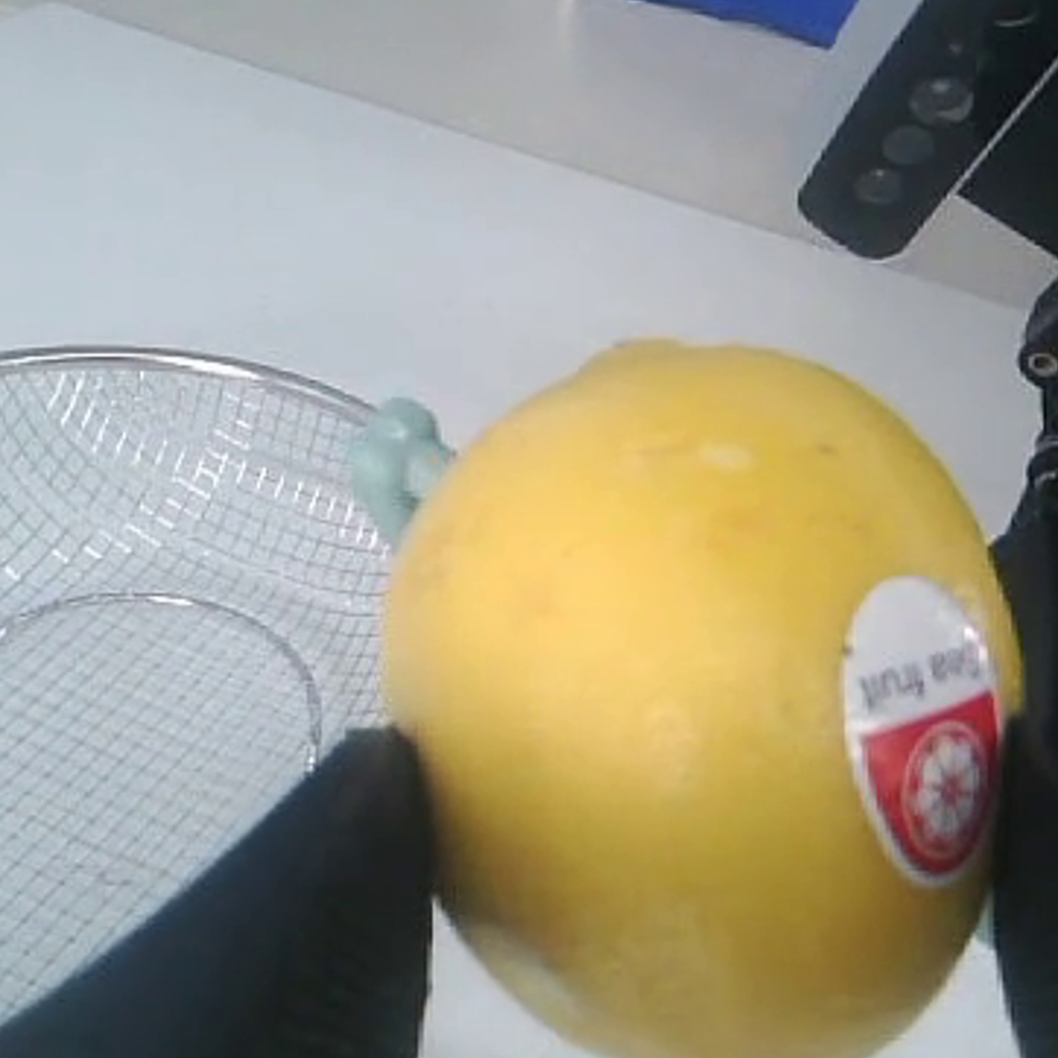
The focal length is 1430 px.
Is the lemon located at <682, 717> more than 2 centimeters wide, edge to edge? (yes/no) yes
